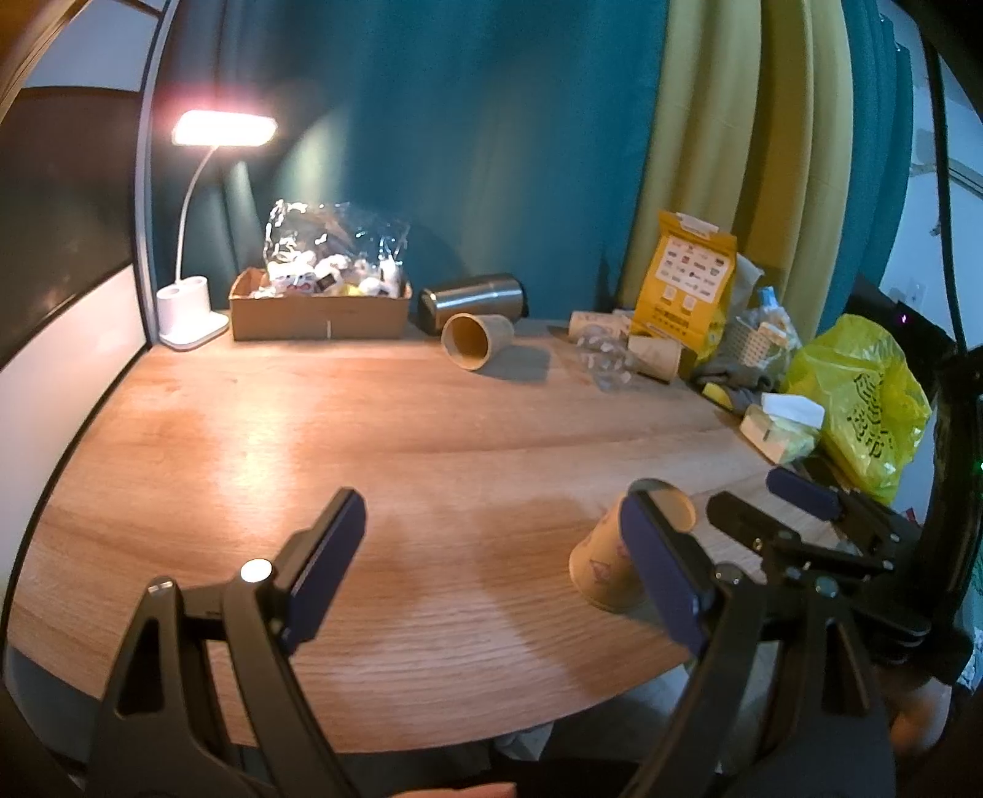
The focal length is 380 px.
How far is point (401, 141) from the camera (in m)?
0.45
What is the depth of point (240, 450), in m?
0.28
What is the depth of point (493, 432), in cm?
38.1
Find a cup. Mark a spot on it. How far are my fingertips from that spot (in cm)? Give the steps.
Where the fingertips would meet: pixel (488, 499), depth ≈ 13.1 cm
Cup: pixel (472, 339), depth ≈ 50.2 cm
Forward = object depth − fingertip depth = 50.2 − 13.1 = 37.1 cm
Right of the fingertips ≈ -2.2 cm
Down from the fingertips ≈ -11.8 cm
Total distance = √(forward² + right² + down²) = √(37.1² + (-2.2)² + (-11.8)²) = 39.0 cm
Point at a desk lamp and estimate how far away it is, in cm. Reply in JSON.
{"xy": [189, 322], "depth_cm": 39.9}
